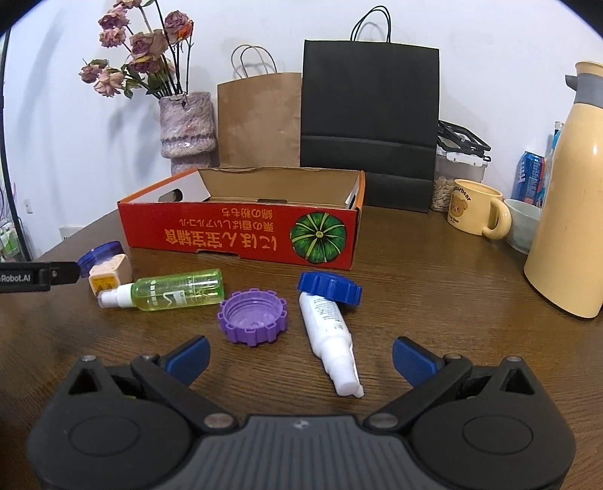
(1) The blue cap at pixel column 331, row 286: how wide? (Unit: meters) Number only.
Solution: 0.021
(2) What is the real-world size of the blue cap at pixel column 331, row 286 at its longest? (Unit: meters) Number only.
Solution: 0.052
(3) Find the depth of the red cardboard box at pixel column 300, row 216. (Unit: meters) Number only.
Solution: 0.282
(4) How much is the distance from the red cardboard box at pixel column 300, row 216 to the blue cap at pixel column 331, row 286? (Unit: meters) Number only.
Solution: 0.098
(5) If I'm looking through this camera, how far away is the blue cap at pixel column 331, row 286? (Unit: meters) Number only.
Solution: 0.215
